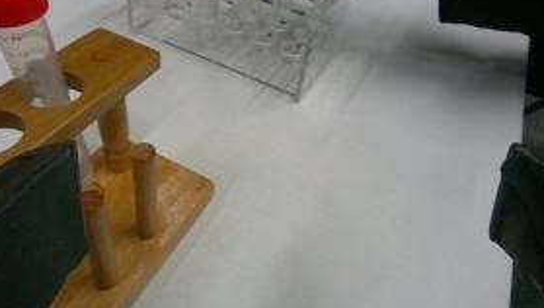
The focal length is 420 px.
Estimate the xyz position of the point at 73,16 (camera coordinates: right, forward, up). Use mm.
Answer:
(-168, 345, 116)

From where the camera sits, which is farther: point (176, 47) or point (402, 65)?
point (402, 65)

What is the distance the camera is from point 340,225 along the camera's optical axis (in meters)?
0.242

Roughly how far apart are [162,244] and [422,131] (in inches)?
8.01

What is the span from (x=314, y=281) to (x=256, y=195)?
0.059m

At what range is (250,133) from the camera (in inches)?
11.13

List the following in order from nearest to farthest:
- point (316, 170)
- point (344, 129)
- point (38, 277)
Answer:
point (38, 277) → point (316, 170) → point (344, 129)

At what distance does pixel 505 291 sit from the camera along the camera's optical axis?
0.229 m

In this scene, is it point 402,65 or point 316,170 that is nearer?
point 316,170

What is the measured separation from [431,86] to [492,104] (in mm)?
48

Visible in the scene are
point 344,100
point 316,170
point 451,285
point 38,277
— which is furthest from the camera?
point 344,100

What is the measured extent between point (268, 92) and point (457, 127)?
0.467 ft

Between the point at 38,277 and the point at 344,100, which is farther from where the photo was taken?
the point at 344,100

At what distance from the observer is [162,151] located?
0.259 metres

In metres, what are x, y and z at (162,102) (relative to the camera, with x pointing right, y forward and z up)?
(-0.076, 0.290, 0.036)

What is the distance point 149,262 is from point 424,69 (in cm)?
28.6

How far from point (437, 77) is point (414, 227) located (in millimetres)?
168

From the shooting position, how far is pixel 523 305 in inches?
10.11

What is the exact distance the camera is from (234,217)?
23.5 cm

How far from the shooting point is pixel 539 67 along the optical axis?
1220 mm

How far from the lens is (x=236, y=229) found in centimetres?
23.0

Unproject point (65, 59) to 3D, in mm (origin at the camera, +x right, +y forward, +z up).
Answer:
(-86, 170, 39)

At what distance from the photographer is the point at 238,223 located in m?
0.233
